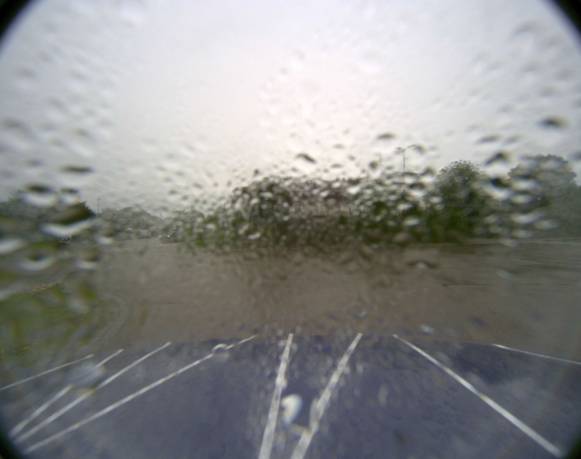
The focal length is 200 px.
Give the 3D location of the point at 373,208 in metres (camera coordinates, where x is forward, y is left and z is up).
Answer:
(20.64, -8.28, 2.30)

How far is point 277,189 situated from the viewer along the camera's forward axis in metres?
22.1

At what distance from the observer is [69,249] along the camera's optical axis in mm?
21429

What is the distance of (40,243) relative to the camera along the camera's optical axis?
21.3 m

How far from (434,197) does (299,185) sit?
25.4 m

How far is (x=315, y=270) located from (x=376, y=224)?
38.8ft

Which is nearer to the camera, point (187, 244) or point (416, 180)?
point (187, 244)

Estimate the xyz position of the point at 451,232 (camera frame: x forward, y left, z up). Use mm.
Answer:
(17778, -13915, -26)

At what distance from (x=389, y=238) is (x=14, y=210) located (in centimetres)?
3983

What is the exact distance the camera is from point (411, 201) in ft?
228

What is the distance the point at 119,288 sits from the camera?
6.64 meters

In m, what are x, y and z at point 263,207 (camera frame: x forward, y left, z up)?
(22.13, 3.08, 2.61)

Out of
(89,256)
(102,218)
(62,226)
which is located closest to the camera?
(89,256)

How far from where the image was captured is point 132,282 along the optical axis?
24.5 feet

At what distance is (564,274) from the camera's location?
6.88 m

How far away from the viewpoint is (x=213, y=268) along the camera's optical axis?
9581 millimetres

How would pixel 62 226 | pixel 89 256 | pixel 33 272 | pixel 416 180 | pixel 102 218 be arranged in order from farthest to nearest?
pixel 416 180 > pixel 102 218 > pixel 62 226 > pixel 89 256 > pixel 33 272

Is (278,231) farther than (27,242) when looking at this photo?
No

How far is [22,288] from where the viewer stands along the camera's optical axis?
7.31m

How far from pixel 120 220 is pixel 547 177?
7307 centimetres

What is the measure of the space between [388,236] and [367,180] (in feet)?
195

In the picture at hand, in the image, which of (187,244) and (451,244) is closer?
(451,244)

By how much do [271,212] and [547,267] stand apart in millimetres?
18782
